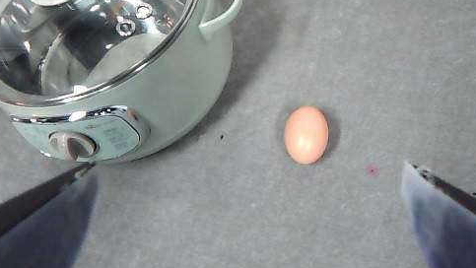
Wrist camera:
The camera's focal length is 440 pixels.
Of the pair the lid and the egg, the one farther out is the lid.
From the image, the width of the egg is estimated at 4.2 centimetres.
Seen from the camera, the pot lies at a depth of 52.6 centimetres.
